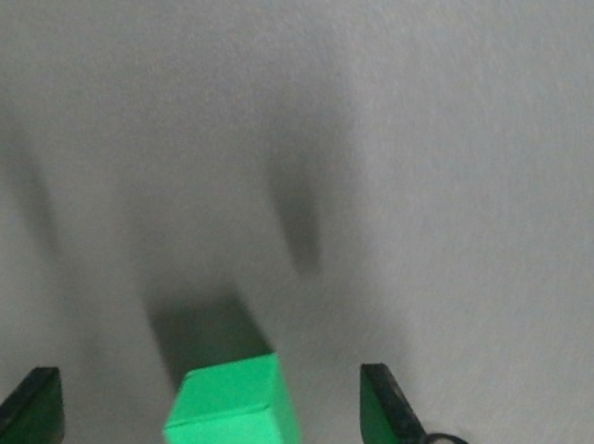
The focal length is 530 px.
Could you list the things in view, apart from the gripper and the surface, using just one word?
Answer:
Block
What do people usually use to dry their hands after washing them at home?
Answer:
A hand towel
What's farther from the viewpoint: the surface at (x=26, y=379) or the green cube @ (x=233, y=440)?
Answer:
the green cube @ (x=233, y=440)
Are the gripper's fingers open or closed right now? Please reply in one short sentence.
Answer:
The gripper is open, with its two fingers apart.
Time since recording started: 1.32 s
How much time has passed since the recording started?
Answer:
1.32 s
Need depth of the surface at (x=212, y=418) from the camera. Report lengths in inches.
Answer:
The camera is 6.4 inches from the surface at (x=212, y=418).
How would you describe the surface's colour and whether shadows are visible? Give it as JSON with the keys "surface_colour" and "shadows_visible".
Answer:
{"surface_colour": "grey", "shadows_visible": true}
